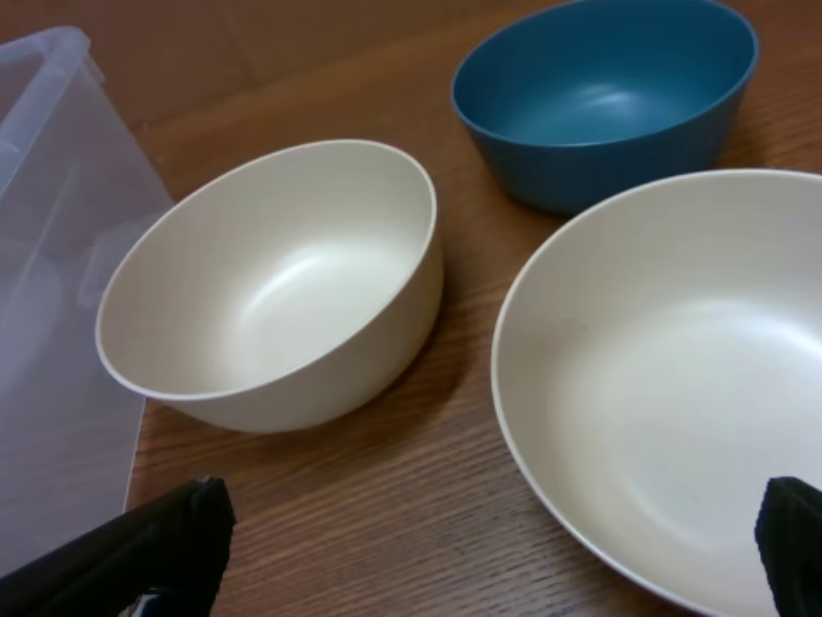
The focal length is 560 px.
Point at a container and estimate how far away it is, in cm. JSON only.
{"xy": [55, 196], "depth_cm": 26.3}
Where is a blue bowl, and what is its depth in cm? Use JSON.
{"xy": [600, 88], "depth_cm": 38.3}
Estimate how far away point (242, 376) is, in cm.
29.5
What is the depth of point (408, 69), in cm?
50.7
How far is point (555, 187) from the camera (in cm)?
29.7
